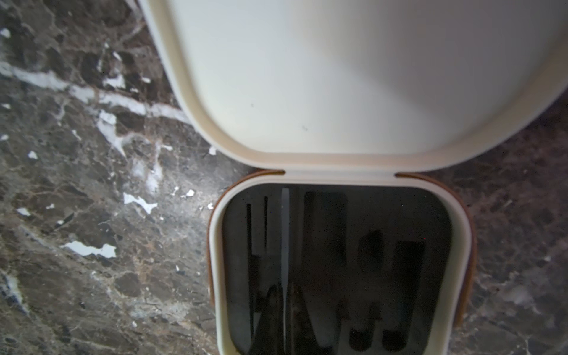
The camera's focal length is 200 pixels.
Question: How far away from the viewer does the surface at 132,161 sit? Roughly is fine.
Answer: about 10cm

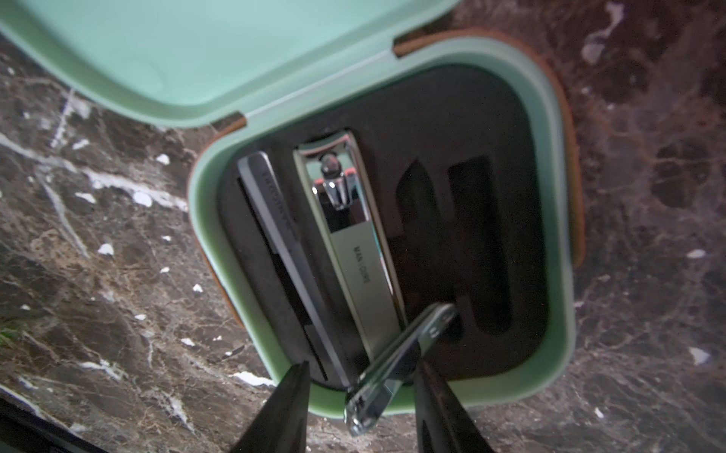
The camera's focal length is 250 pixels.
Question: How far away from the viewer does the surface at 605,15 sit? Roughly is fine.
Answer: about 7cm

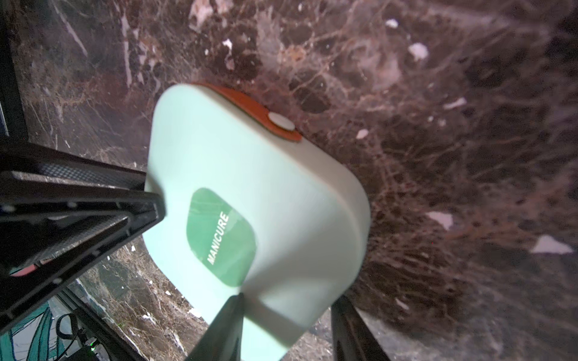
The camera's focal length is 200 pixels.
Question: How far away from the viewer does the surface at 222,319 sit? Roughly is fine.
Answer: about 7cm

